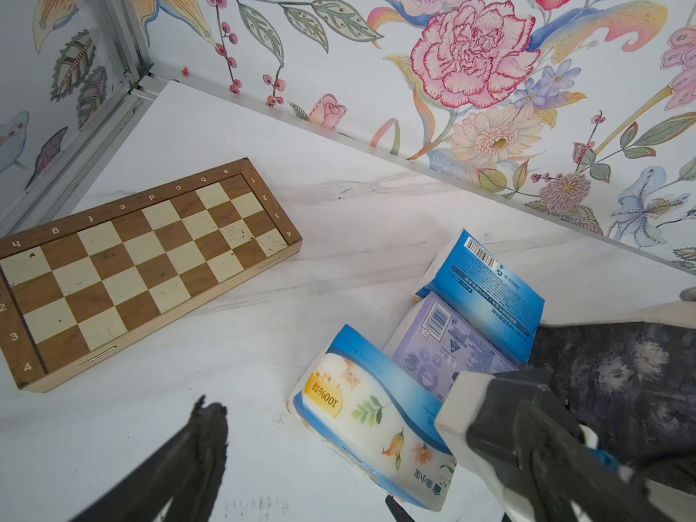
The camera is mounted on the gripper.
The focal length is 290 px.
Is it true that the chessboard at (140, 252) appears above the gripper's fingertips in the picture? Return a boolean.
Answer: True.
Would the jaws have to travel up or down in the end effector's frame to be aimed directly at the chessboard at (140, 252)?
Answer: Down.
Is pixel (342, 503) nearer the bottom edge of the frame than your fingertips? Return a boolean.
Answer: True.
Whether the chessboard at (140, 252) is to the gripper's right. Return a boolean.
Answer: False
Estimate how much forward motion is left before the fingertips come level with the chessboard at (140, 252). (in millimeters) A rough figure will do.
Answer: 179 mm.
